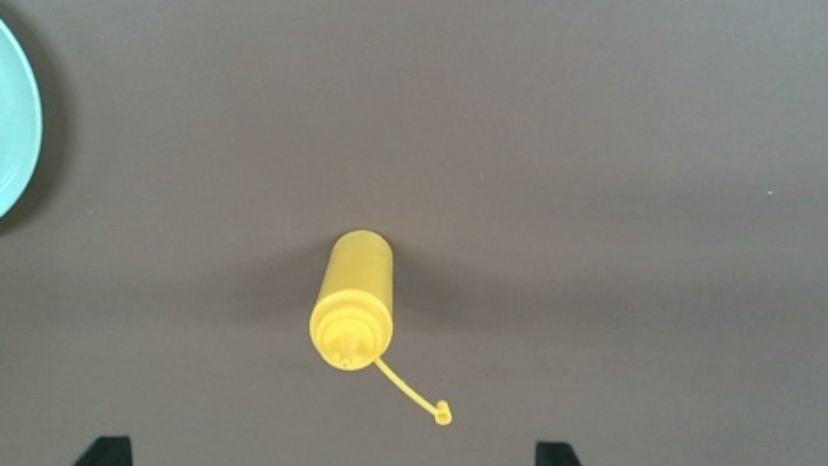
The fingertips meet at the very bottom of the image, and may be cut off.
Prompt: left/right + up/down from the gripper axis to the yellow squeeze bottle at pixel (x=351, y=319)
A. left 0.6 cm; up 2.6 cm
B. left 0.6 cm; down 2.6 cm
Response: B

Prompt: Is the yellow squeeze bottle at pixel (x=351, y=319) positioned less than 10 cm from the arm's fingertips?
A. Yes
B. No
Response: B

